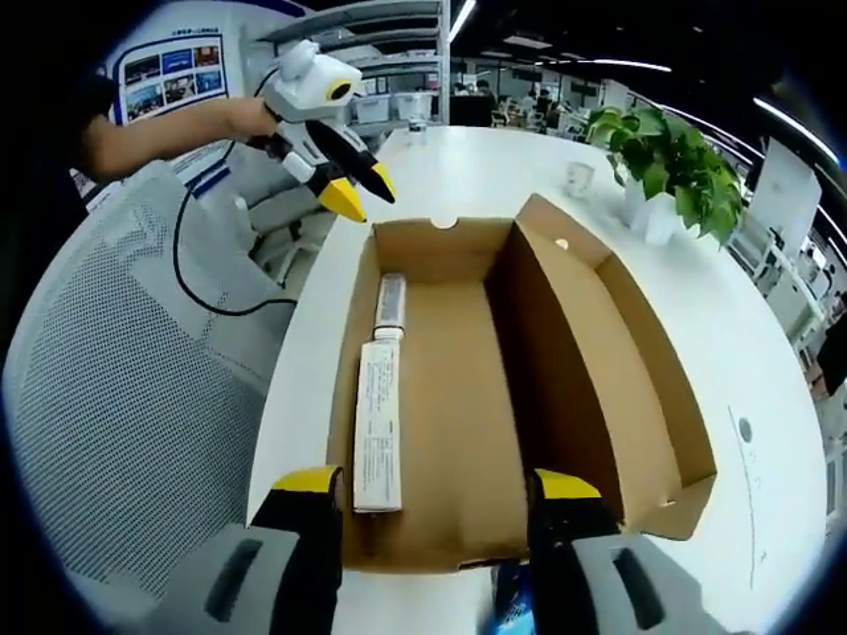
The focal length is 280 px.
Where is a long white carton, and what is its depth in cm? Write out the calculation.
Position in the image: (377, 423)
Edges: (356, 427), (399, 426)
Size in the image = sqrt((399 - 356)**2 + (427 - 426)**2) = 43 px
Physical size ~ 2.7 cm
Depth = focal length * physical size / size in the image = 280 * 2.7 / 43 = 17.6 cm
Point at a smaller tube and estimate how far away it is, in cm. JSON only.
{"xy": [388, 302], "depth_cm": 27.7}
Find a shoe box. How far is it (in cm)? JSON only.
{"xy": [530, 397], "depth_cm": 23.4}
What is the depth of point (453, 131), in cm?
103.7
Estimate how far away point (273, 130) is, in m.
0.170
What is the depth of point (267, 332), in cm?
28.9
